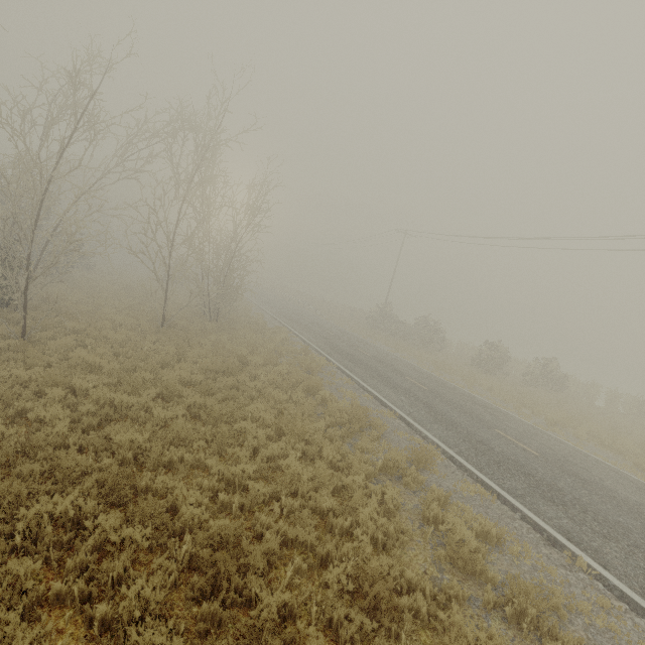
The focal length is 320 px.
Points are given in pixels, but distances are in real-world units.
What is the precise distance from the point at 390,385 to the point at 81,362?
12.6 meters

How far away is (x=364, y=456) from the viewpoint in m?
8.68

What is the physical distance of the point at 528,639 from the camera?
484 centimetres

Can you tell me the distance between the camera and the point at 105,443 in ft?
22.9

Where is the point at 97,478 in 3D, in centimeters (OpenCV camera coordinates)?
(-395, 273, 566)

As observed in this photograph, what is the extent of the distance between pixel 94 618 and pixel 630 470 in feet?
57.1

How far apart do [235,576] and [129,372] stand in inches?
347

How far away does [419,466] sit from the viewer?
9.02m

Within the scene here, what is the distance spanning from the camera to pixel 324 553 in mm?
5500

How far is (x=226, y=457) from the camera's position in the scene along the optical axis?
7.49 m

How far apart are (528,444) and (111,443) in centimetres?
1344

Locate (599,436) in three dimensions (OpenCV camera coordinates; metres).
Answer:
(13.50, 5.58, 15.73)

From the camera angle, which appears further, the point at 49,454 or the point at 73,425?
the point at 73,425

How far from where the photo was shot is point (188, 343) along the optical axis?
622 inches

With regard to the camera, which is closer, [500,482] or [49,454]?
[49,454]

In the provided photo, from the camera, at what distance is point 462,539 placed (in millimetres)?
6340

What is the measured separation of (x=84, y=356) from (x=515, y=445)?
15.4 meters

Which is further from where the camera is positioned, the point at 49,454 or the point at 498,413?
the point at 498,413

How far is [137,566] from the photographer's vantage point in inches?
190

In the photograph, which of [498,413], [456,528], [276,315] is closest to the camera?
[456,528]

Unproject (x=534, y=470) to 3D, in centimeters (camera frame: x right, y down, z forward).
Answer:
(663, 462, 1009)

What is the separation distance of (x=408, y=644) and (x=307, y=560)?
1773mm

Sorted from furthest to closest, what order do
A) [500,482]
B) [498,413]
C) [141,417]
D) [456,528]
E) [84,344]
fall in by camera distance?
[498,413] → [84,344] → [500,482] → [141,417] → [456,528]
